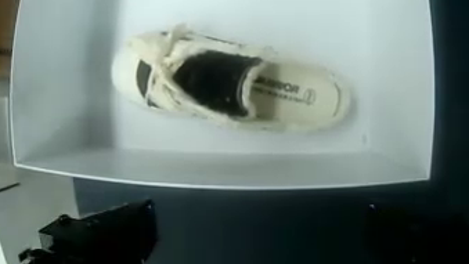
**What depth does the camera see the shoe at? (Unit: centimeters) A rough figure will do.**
roughly 27 centimeters

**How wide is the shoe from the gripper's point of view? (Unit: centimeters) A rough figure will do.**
roughly 7 centimeters

